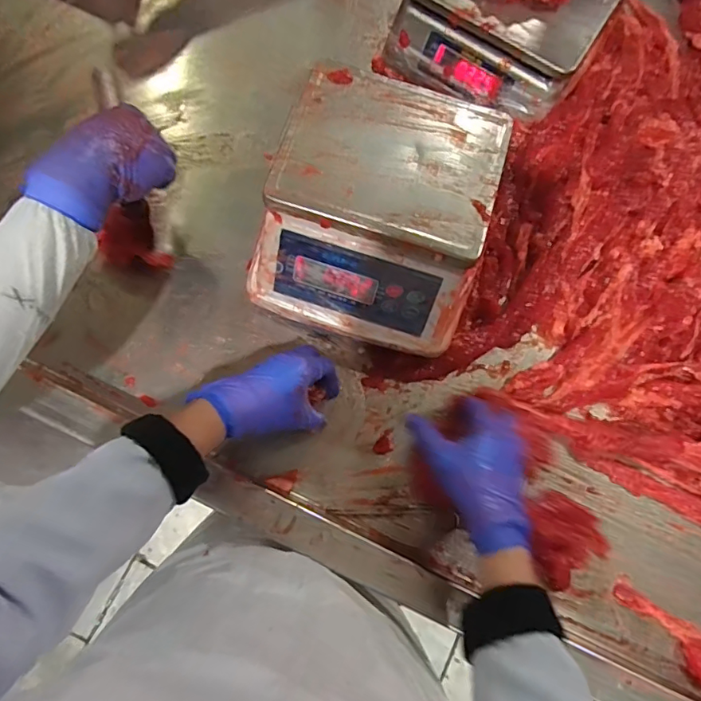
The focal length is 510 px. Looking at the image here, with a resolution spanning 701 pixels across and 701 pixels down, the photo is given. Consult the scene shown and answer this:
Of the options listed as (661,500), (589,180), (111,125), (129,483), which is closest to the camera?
(129,483)

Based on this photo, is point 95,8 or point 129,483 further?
point 95,8

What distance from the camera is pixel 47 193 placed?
1.323 feet

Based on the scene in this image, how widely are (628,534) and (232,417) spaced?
44.2 centimetres

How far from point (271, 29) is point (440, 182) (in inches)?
16.33

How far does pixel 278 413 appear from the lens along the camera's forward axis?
45.5 cm

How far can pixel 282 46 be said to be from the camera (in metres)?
0.693

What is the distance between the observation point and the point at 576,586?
0.525 m

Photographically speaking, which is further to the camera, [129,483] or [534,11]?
[534,11]

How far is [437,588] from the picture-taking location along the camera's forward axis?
1.641 feet

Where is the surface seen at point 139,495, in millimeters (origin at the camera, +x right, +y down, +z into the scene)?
(-155, 107, 374)

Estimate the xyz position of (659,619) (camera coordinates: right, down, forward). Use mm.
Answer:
(314, 273, 518)

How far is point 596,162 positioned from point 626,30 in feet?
0.811

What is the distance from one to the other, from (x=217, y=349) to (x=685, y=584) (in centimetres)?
56.5

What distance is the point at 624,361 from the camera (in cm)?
58.2

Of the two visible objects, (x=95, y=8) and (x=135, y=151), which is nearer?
(x=135, y=151)

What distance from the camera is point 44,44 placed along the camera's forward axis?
0.668m

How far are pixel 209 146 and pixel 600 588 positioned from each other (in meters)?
0.684

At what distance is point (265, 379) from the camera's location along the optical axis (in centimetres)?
46.1

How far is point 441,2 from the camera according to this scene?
1.937ft

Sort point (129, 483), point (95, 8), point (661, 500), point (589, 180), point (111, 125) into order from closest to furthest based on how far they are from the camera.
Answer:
point (129, 483) → point (111, 125) → point (661, 500) → point (589, 180) → point (95, 8)

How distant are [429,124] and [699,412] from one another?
0.435 metres

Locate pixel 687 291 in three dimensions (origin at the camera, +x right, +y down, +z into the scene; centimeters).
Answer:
(37.7, -6.6, 57.0)
